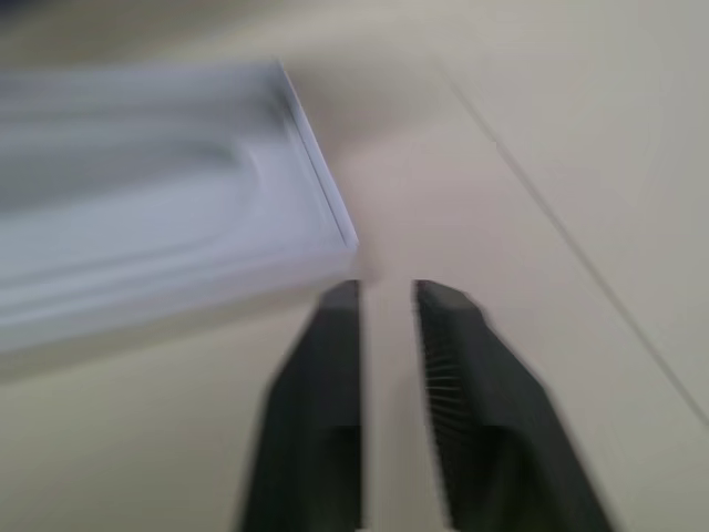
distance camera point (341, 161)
Looks like 17.7 cm.
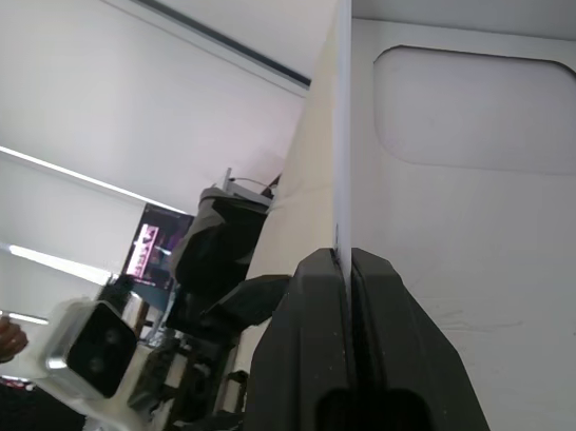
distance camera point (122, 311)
Looks like 23.0 cm.
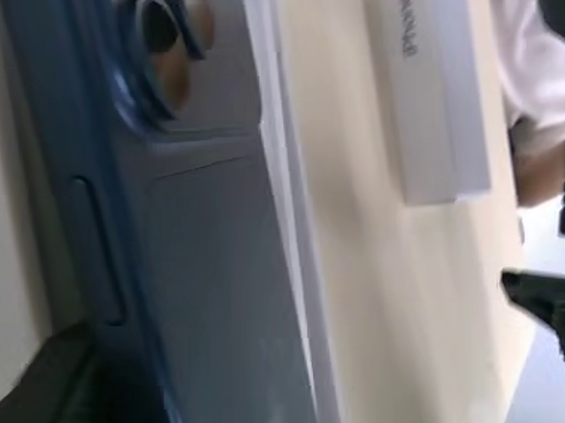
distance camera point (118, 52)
Looks like 7.7 cm.
